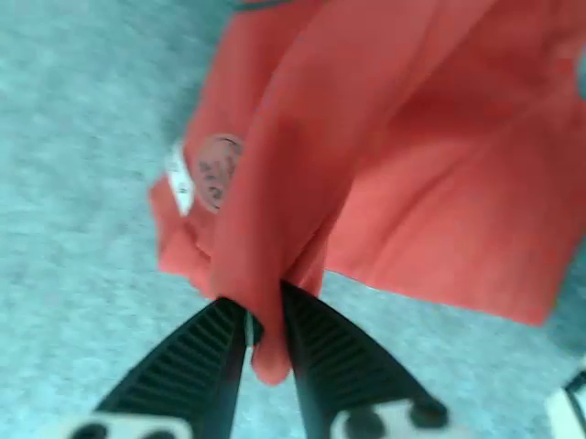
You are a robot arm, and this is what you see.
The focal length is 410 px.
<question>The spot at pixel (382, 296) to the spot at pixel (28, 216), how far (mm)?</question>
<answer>Around 216 mm</answer>
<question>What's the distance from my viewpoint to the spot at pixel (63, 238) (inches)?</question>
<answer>Around 9.9 in</answer>
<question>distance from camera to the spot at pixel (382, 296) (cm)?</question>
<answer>Around 23.5 cm</answer>
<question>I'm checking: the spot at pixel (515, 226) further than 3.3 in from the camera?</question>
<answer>Yes</answer>
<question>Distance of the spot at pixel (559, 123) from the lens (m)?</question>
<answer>Around 0.179 m</answer>
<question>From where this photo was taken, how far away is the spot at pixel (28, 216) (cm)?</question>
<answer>Around 25.1 cm</answer>
